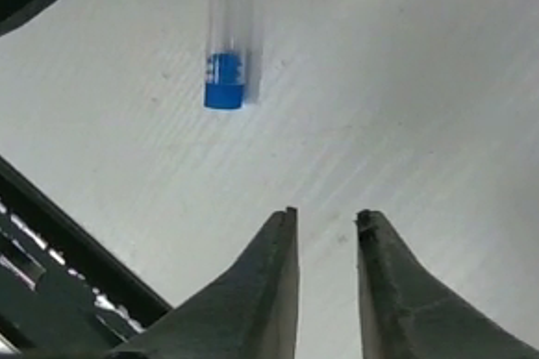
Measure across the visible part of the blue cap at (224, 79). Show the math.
Actual size: about 1.8 cm
Opposite edges: (224, 52), (224, 108)
Size in the image = 108 - 52 = 56 px
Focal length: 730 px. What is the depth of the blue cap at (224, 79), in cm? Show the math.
Distance = focal length * actual size / size in the image = 730 * 1.8 / 56 = 23.5 cm
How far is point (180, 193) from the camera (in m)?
0.253
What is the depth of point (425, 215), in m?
0.231
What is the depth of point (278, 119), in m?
0.238
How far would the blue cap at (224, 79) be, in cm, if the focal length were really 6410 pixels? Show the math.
Distance = focal length * actual size / size in the image = 6410 * 1.8 / 56 = 206.0 cm
